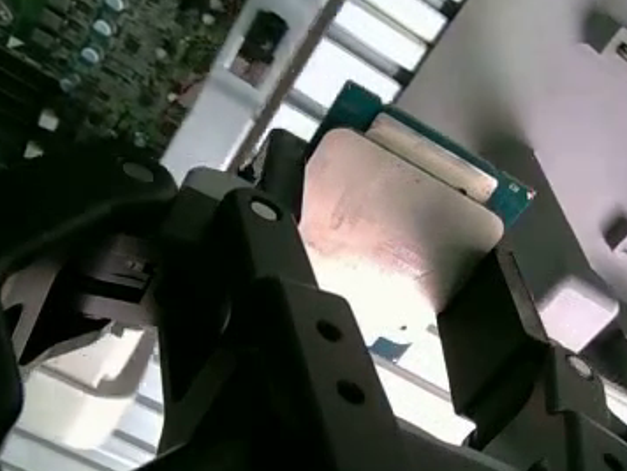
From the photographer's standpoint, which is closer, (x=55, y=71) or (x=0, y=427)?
(x=0, y=427)

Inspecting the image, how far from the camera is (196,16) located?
0.33 m

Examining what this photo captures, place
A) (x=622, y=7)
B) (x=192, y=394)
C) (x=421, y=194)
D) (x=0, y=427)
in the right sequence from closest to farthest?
(x=0, y=427) → (x=192, y=394) → (x=421, y=194) → (x=622, y=7)

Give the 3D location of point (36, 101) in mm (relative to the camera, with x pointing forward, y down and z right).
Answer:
(357, -67, -139)

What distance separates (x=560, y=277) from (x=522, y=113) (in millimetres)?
138

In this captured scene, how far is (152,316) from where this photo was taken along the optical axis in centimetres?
11.1

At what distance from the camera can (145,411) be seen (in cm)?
46.9

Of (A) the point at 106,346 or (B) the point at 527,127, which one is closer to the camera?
(A) the point at 106,346

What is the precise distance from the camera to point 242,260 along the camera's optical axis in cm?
10.0

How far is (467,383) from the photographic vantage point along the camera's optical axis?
138mm

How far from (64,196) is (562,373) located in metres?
0.08

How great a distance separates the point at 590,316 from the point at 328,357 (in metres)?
0.19

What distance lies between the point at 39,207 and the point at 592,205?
34.4 centimetres

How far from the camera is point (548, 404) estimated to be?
4.26 inches

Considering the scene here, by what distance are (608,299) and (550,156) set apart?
13.8cm

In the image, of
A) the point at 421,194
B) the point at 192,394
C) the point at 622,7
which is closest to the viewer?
the point at 192,394

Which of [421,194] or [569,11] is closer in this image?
[421,194]

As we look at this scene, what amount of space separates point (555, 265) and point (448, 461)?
187 mm

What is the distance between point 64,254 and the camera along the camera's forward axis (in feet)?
0.31

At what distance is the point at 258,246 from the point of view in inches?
4.04

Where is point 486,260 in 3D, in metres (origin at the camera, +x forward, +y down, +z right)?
(0.149, 0.005, 0.037)

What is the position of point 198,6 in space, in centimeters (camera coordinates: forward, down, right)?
(33.0, -10.6, -5.3)

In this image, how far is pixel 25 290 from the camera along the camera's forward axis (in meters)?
0.09
